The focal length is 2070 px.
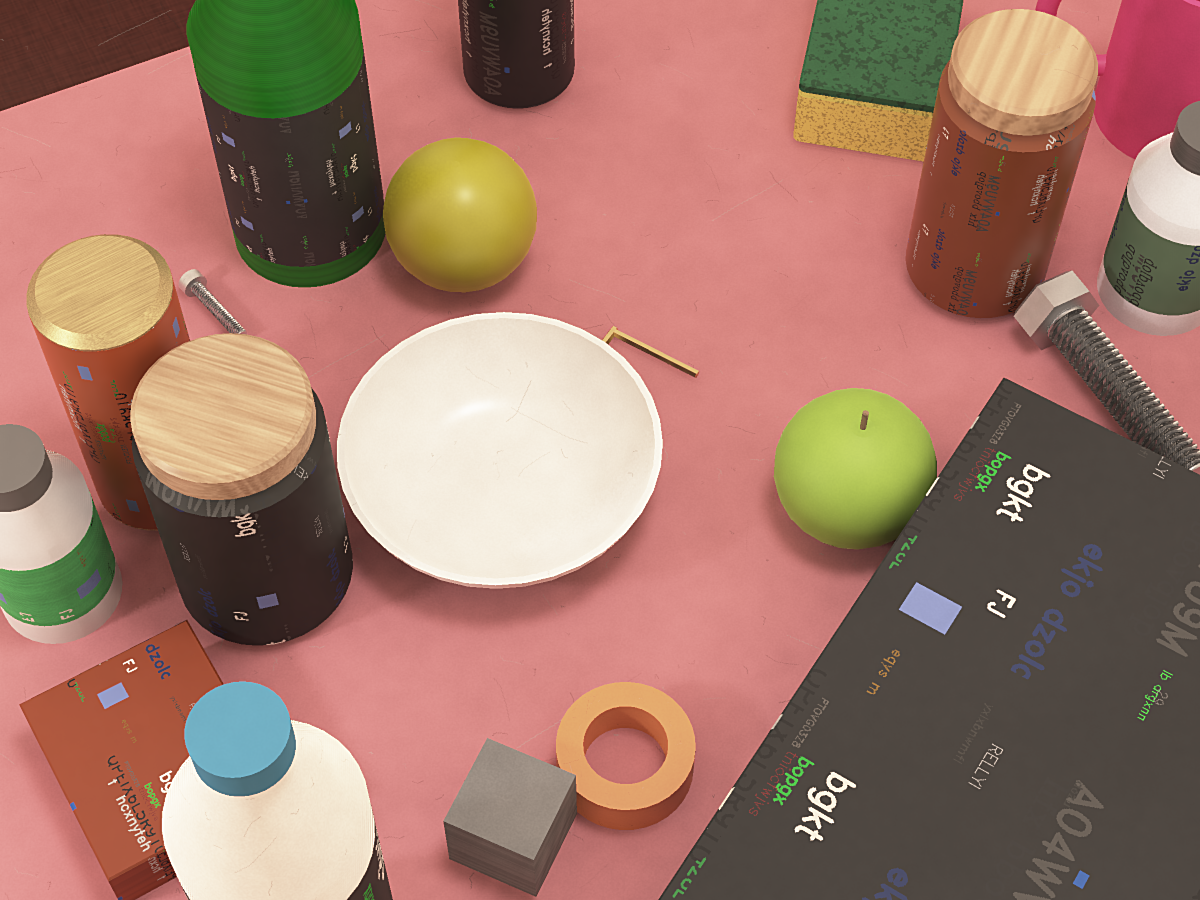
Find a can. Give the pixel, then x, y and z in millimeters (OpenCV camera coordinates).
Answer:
(106, 350), at (-177, -36, 743)

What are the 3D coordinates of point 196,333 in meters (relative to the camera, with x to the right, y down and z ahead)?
(-0.176, -0.051, 0.906)

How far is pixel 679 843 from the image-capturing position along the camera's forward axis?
0.777 m

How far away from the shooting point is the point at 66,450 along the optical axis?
0.873 m

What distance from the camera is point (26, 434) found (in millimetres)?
759

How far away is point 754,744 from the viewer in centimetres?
80.0

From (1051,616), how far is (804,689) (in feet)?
0.322

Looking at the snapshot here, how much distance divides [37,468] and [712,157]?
361 mm

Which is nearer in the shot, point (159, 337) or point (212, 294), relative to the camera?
point (159, 337)

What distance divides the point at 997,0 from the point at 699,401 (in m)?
0.283

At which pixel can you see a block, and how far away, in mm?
(511, 816), 745 mm

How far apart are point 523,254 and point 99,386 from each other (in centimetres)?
21.0

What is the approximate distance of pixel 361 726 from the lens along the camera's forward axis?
2.637 feet

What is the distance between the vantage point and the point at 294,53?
80.8 centimetres

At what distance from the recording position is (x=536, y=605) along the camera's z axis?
833mm

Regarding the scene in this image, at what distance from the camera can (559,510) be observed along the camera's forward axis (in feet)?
2.797

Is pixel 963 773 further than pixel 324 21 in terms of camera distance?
No

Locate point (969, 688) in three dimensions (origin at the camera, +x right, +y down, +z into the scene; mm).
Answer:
(134, 87, 754)

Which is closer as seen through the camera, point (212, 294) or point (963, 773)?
point (963, 773)
